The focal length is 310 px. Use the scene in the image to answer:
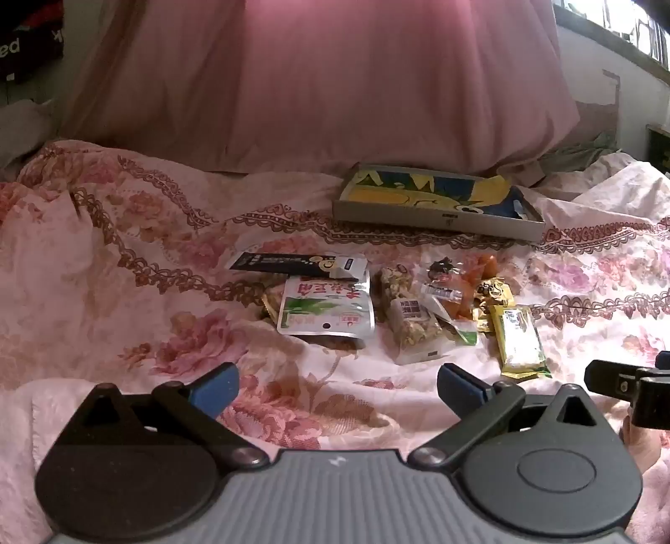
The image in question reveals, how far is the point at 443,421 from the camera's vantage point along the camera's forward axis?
232mm

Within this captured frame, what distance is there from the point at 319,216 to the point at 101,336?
15.15 inches

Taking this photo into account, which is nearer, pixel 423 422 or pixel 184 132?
pixel 423 422

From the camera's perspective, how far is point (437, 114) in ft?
2.090

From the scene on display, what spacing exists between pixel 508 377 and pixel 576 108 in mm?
753

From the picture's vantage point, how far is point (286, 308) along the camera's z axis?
0.327m

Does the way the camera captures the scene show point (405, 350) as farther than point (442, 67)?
No

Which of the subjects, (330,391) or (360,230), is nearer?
(330,391)

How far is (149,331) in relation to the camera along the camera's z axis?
33.4 centimetres

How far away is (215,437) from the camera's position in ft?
0.218

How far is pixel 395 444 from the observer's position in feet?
0.725

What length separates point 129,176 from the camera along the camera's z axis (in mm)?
442

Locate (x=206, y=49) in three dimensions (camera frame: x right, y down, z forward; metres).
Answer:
(-0.359, -0.651, 0.591)

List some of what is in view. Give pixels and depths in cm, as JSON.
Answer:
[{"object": "black strip packet", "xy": [293, 265], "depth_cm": 36.9}, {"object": "big pink pillow", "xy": [335, 84], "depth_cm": 64.8}, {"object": "yellow bar", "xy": [521, 343], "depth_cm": 28.8}, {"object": "nut bar", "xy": [413, 320], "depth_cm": 30.4}]

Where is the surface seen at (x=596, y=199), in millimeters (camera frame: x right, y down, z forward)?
(558, -197, 480)

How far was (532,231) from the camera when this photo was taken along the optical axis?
1.389ft

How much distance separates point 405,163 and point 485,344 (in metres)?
0.541

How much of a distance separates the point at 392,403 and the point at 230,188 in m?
0.551
